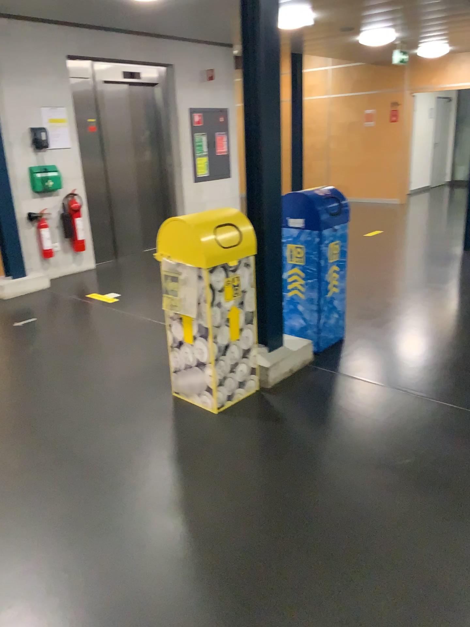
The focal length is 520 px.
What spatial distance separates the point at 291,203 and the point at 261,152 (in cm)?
51

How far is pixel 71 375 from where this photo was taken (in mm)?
3383

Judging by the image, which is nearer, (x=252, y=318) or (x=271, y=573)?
(x=271, y=573)

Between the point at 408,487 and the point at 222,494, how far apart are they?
2.57ft

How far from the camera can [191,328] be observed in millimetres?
2811

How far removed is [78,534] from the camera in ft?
6.60

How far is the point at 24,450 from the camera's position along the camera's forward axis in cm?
257

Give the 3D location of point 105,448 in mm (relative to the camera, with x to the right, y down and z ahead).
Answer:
(-633, 696, 2561)

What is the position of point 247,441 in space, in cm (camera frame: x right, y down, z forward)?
(7, 66, 258)

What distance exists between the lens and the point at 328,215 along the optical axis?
3326 millimetres

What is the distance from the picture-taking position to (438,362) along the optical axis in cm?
331

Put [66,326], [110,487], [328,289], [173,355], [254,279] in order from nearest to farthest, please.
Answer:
[110,487] → [173,355] → [254,279] → [328,289] → [66,326]

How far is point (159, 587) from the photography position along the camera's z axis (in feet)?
5.77

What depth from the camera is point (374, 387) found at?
3.04 meters

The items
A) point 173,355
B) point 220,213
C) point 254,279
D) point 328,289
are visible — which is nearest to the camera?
point 220,213

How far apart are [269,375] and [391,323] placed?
1.34 metres

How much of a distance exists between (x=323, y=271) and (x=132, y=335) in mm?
1549

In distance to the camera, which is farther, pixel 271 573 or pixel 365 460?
pixel 365 460

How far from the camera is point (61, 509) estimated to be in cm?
215

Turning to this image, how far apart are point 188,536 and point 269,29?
256 cm

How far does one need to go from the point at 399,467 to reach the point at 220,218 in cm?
148

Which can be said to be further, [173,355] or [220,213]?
[173,355]

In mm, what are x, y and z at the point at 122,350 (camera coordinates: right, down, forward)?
(-800, 313, 3736)
